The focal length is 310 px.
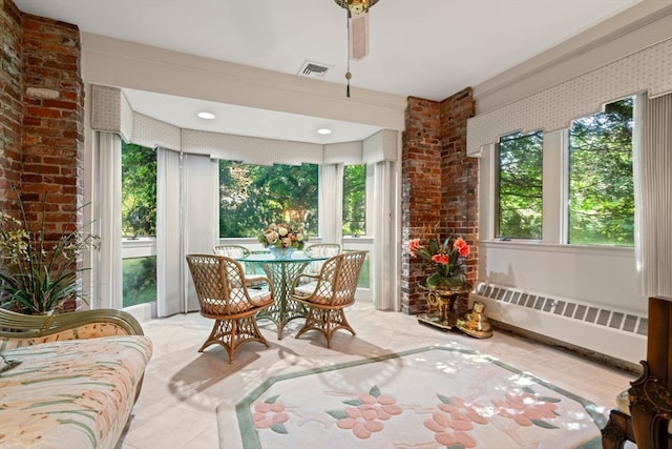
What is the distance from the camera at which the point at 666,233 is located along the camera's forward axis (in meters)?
2.09

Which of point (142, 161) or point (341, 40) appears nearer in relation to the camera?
point (341, 40)

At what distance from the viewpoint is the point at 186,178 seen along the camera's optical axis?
13.2 feet

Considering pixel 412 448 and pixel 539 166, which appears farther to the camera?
pixel 539 166

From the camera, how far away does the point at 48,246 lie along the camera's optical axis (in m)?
2.42

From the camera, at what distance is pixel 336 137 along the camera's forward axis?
4348mm

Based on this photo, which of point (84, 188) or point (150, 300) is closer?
point (84, 188)

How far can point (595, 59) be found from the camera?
2502 mm

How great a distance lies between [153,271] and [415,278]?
325cm

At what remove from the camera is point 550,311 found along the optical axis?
2.79m

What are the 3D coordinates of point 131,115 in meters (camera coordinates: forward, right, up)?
(3.26, -2.15, 1.15)

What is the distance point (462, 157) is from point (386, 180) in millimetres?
954

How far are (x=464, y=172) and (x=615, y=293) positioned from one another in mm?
1817

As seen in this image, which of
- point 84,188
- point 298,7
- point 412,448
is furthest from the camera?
point 84,188

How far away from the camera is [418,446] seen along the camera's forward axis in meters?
1.56

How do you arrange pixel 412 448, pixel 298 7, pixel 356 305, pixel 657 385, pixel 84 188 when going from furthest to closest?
pixel 356 305 > pixel 84 188 > pixel 298 7 > pixel 412 448 > pixel 657 385

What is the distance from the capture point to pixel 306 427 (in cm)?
171

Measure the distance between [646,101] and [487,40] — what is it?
1242 mm

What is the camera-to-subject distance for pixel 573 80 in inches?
102

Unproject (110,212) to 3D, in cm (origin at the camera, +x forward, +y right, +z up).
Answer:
(291, -211, 11)

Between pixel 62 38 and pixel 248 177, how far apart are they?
7.93 ft

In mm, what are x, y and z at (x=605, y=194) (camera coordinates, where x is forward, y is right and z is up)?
(2613, 2271, 257)

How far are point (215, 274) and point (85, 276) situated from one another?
124cm
